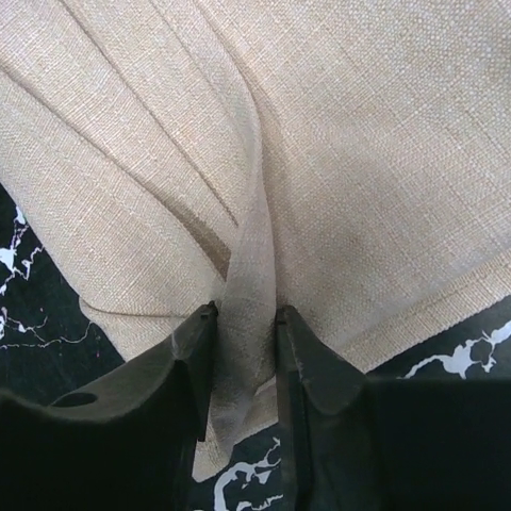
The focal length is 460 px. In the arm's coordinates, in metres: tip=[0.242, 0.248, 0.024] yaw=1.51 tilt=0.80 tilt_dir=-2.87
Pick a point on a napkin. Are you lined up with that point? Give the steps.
Napkin: pixel (455, 138)
Where the gripper would land if it went straight down: (242, 314)
Offset right in the picture ≈ 0.062 m
Offset up in the picture ≈ 0.053 m
Picture right, in the arm's axes = (cos(yaw), sin(yaw)) = (cos(1.51), sin(1.51)) = (0.061, 0.998)
Picture up, in the arm's axes = (-sin(yaw), cos(yaw)) = (-0.998, 0.061)
Move = offset right × picture right + offset up × picture up = 0.062 × (0.061, 0.998) + 0.053 × (-0.998, 0.061) = (-0.049, 0.065) m
Goal = tip + move = (0.242, 0.248) + (-0.049, 0.065) = (0.193, 0.313) m
Distance to move = √((-0.049)² + 0.065²) = 0.081 m
Lined up (within 0.02 m)? 0.081 ≥ 0.02, so no
